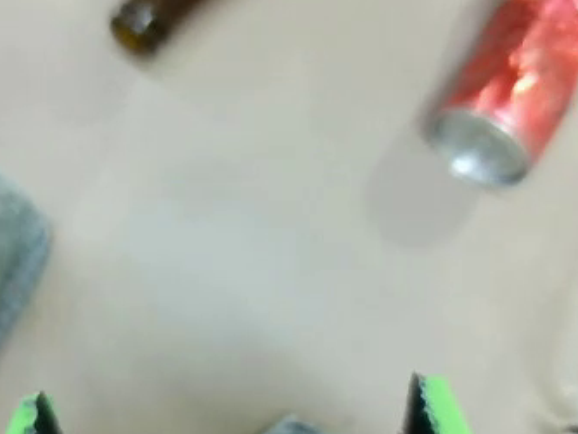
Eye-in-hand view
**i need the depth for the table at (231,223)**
Roughly 0.277m

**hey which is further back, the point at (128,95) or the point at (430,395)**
The point at (128,95)

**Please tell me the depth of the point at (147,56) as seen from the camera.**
Roughly 0.261m

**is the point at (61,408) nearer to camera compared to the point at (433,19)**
Yes

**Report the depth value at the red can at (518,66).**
Roughly 0.279m

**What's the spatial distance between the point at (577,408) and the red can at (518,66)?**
Roughly 0.181m

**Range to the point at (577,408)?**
Roughly 0.307m

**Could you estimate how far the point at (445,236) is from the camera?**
Roughly 0.302m

